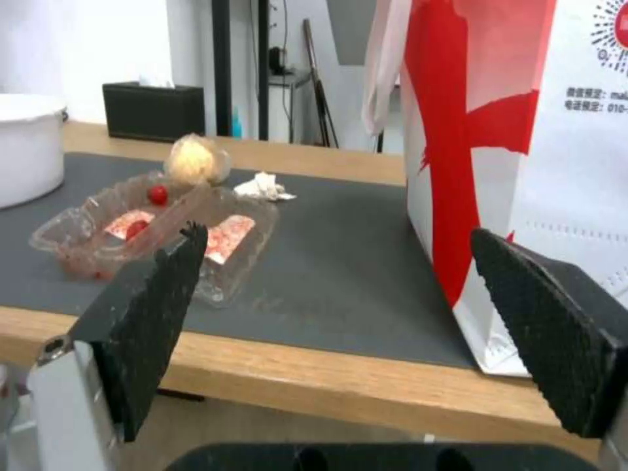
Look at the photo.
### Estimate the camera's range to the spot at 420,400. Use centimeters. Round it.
25 cm

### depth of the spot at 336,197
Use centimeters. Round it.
55 cm

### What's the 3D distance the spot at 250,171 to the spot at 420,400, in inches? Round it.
19 in

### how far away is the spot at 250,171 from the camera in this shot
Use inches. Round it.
25 in

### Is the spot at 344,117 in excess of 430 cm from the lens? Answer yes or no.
no

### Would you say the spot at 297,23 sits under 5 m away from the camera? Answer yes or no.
yes

